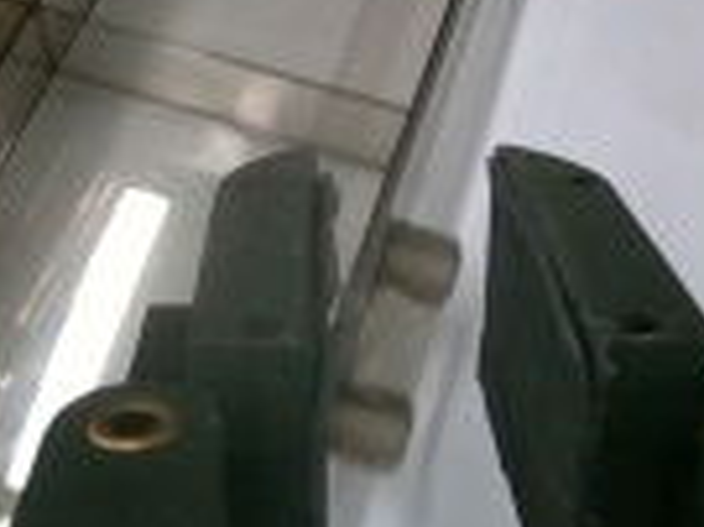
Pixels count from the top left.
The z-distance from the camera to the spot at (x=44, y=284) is 17.8 centimetres.
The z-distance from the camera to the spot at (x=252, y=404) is 7.4 centimetres.
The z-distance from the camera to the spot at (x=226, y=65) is 20.0 centimetres.
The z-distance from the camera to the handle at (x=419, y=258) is 16.2 centimetres.
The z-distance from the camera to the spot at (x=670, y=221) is 18.9 centimetres.
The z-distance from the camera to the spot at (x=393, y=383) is 16.3 centimetres.
